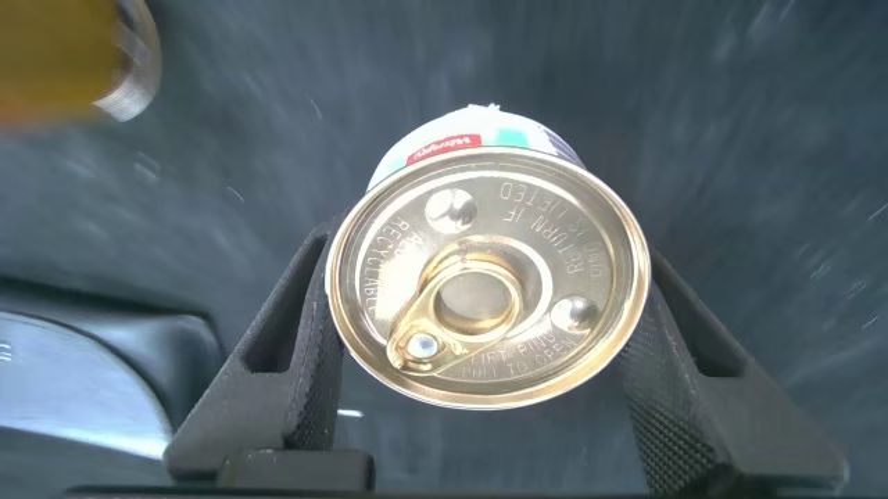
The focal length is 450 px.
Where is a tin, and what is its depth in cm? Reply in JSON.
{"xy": [489, 264], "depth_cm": 9.5}
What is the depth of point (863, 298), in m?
0.186
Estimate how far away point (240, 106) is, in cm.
17.5
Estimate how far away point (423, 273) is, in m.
0.098
